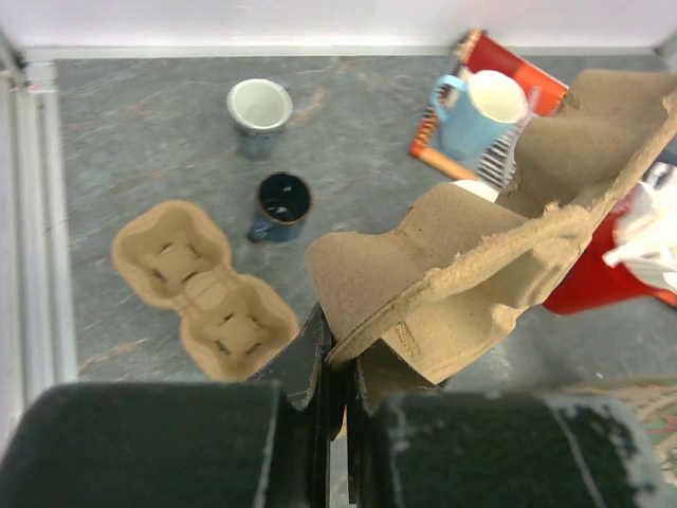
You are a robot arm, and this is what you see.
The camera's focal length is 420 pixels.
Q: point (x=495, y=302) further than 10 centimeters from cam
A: Yes.
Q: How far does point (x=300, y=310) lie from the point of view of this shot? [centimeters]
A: 50.3
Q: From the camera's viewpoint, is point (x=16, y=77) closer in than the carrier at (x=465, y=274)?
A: No.
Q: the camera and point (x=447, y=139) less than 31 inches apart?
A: Yes.
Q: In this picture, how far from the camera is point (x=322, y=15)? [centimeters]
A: 60.0
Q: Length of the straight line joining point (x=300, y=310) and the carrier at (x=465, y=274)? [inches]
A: 16.5
